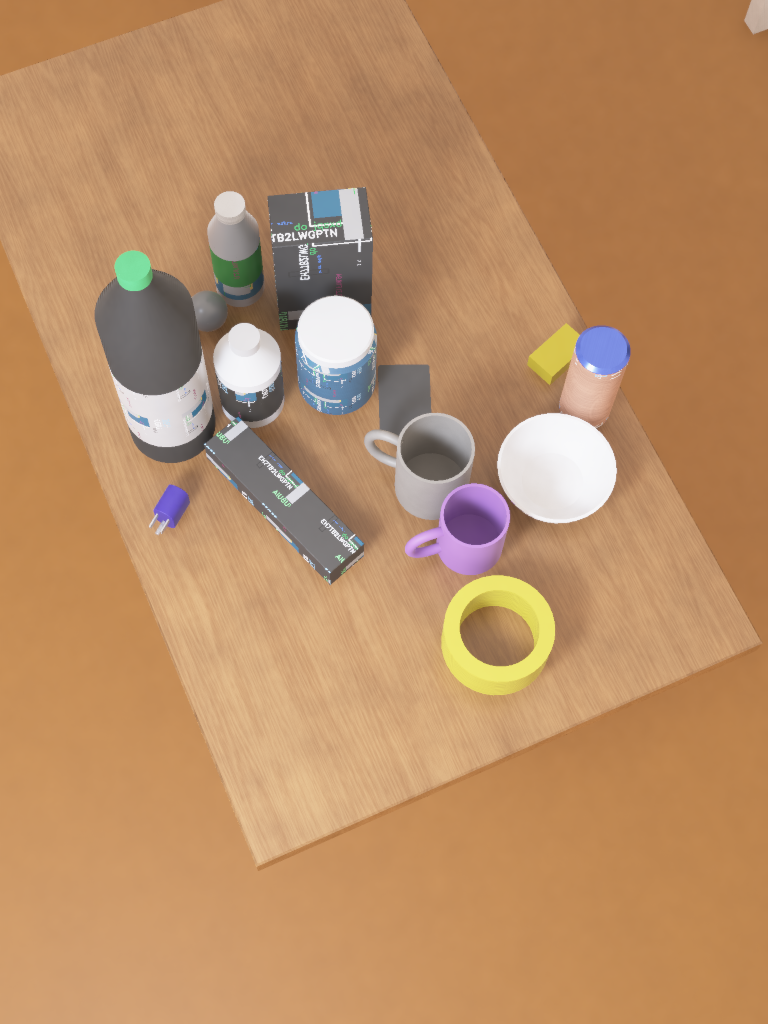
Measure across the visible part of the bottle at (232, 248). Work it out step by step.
True span ~ 5.0 cm
Endpoints: (211, 252), (260, 245)
Span in the image = sqrt((260 - 211)**2 + (252 - 245)**2) = 49 px
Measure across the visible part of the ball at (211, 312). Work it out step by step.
True span ~ 4.1 cm
Endpoints: (207, 290), (215, 329)
Span in the image = sqrt((215 - 207)**2 + (329 - 290)**2) = 40 px
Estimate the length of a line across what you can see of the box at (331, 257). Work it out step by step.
True span ~ 9.6 cm
Endpoints: (273, 263), (372, 254)
Span in the image = sqrt((372 - 273)**2 + (263 - 254)**2) = 99 px
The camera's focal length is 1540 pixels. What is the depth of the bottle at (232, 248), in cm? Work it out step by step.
Depth = focal length * true span / span in the image = 1540 * 5.0 / 49 = 157.1 cm
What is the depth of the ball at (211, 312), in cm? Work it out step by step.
Depth = focal length * true span / span in the image = 1540 * 4.1 / 40 = 157.8 cm
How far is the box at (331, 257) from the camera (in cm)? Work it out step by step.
Depth = focal length * true span / span in the image = 1540 * 9.6 / 99 = 149.3 cm
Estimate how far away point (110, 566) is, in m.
2.237
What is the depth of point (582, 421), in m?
1.543
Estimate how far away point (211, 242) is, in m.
1.531
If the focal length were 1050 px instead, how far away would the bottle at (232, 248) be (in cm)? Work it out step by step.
Depth = focal length * true span / span in the image = 1050 * 5.0 / 49 = 107.1 cm
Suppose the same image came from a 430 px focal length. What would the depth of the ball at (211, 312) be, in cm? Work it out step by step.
Depth = focal length * true span / span in the image = 430 * 4.1 / 40 = 44.1 cm
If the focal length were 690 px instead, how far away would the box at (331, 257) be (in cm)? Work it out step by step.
Depth = focal length * true span / span in the image = 690 * 9.6 / 99 = 66.9 cm
